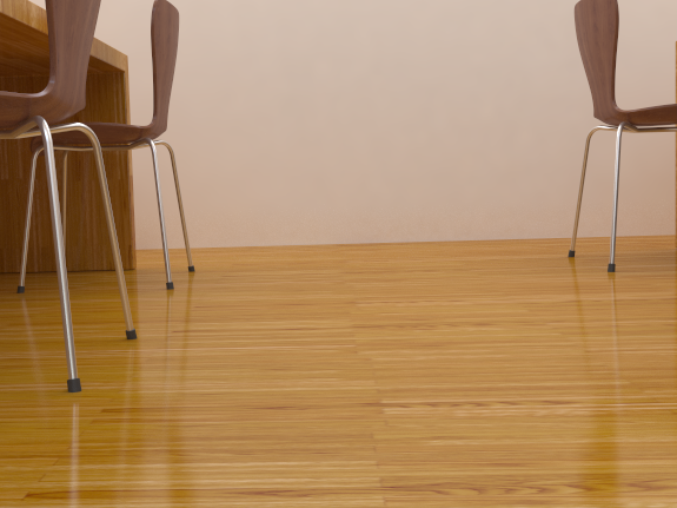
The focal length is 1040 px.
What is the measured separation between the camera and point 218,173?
3.67 metres

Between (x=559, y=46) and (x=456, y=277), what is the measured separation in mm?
1431

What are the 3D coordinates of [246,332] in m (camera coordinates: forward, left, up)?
(1.77, 0.16, -0.13)

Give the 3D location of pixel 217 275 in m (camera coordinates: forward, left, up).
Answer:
(2.73, 0.32, -0.06)

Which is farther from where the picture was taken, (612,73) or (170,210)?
(170,210)

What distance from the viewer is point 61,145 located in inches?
100.0

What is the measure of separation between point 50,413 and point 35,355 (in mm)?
408

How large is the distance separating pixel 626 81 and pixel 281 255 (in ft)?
4.46

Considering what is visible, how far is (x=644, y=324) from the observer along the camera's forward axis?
1.77 metres

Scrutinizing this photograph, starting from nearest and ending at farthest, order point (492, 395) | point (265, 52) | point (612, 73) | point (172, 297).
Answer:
point (492, 395) < point (172, 297) < point (612, 73) < point (265, 52)

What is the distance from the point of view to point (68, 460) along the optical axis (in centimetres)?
101

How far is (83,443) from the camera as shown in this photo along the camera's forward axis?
3.51ft

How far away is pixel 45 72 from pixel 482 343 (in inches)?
66.9

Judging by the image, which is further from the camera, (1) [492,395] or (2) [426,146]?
(2) [426,146]

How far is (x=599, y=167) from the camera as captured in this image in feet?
12.1

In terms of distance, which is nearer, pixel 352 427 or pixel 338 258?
pixel 352 427

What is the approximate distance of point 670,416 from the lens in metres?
1.15

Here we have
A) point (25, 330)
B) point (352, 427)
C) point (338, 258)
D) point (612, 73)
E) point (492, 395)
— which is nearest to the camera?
point (352, 427)

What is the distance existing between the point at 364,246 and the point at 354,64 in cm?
65

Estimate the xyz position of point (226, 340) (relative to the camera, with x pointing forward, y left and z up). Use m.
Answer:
(1.70, 0.18, -0.14)

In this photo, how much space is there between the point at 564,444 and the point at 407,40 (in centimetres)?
276

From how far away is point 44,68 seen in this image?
272 centimetres

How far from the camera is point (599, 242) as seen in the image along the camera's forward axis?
3.49 meters
